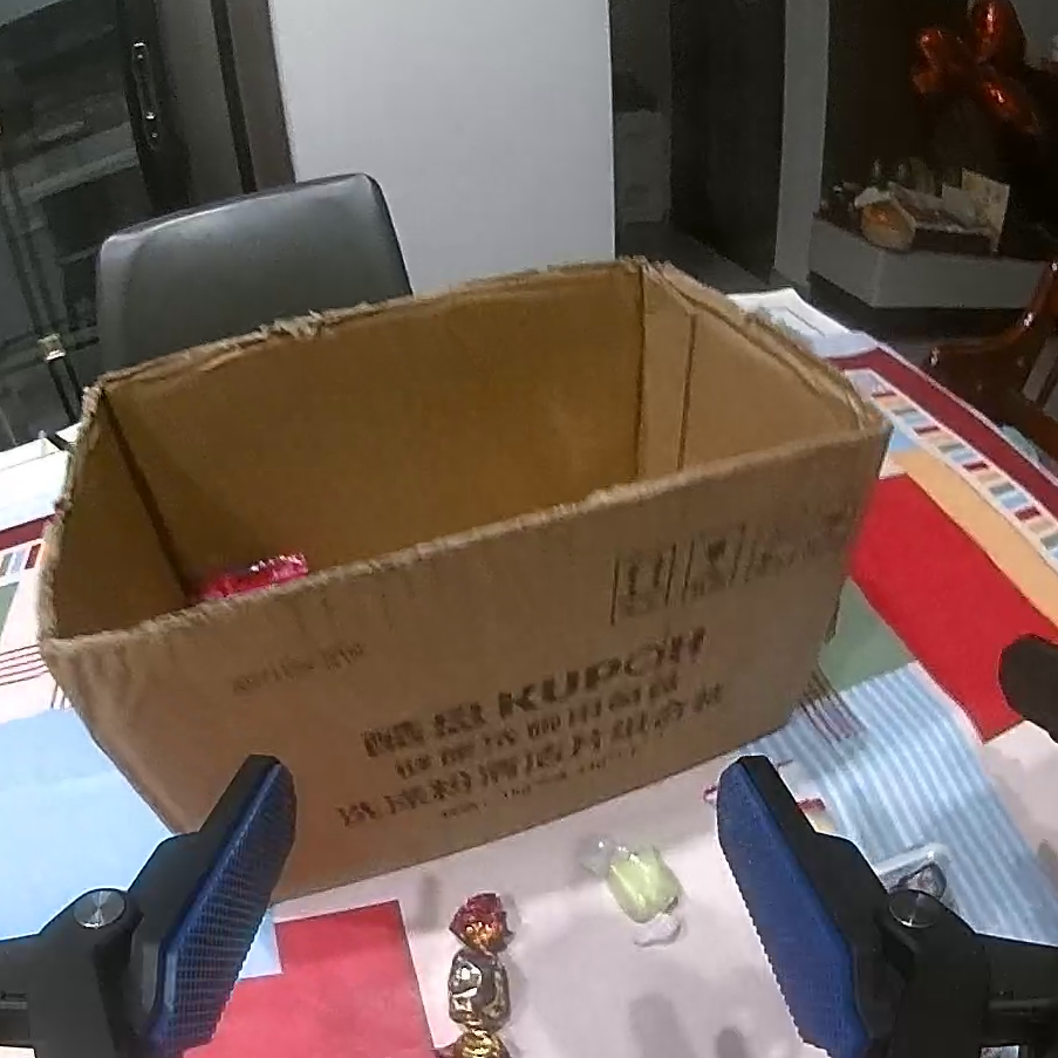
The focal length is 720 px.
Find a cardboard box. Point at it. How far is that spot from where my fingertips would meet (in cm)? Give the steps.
Where the fingertips would meet: pixel (504, 766), depth: about 13.1 cm
Cardboard box: pixel (471, 445), depth: about 30.5 cm
Ahead = object depth - fingertip depth = 30.5 - 13.1 = 17.4 cm
Right of the fingertips: about -1.4 cm
Down from the fingertips: about -9.2 cm
Distance = sqrt(ahead^2 + right^2 + down^2) = sqrt(17.4^2 + (-1.4)^2 + (-9.2)^2) = 19.7 cm
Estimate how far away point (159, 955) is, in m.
0.07
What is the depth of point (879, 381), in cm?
50.0
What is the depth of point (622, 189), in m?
3.07
